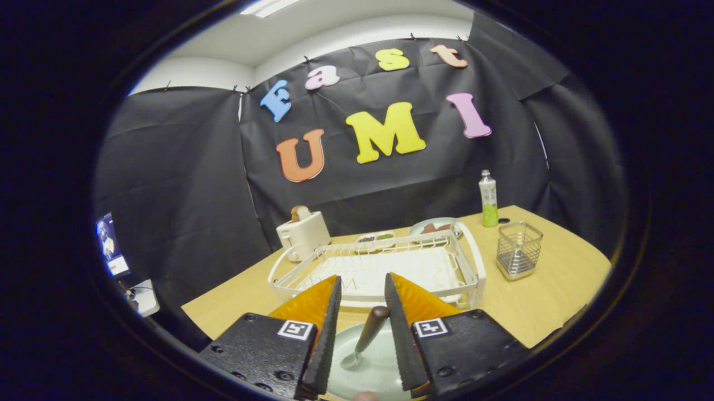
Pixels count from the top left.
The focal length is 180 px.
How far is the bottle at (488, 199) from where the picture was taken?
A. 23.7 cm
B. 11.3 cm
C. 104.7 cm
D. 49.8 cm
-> D.
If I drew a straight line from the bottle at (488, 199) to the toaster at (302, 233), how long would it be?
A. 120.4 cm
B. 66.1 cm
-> B.
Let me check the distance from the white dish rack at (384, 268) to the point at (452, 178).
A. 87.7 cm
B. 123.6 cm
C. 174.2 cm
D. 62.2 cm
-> D.
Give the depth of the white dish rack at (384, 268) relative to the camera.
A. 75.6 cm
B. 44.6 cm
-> B.
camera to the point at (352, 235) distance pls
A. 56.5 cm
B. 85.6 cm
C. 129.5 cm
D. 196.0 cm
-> B.
